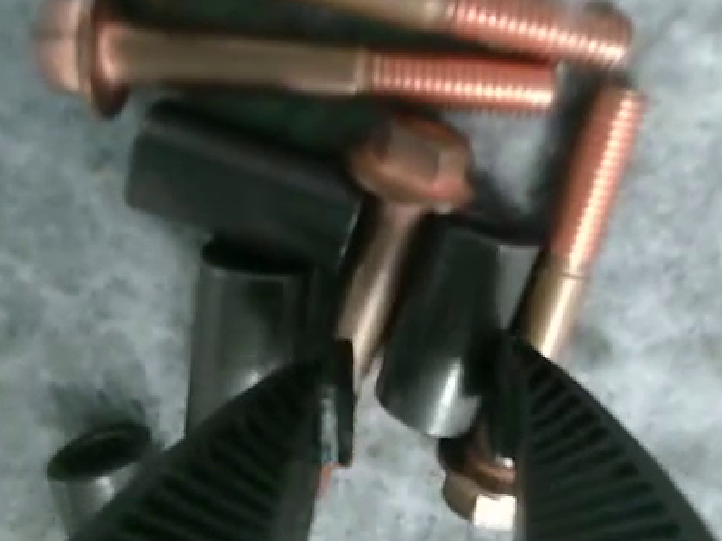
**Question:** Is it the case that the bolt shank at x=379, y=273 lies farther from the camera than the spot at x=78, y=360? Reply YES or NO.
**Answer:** NO.

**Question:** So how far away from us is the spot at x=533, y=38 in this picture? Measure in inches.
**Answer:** It's 4.2 in away.

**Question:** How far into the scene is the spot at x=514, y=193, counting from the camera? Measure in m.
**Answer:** The depth is 0.123 m.

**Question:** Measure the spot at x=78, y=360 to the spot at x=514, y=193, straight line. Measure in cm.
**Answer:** Around 8.2 cm.

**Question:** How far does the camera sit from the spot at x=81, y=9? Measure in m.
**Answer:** Its depth is about 0.107 m.

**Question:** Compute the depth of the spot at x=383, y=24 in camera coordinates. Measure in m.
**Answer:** Roughly 0.114 m from the viewpoint.

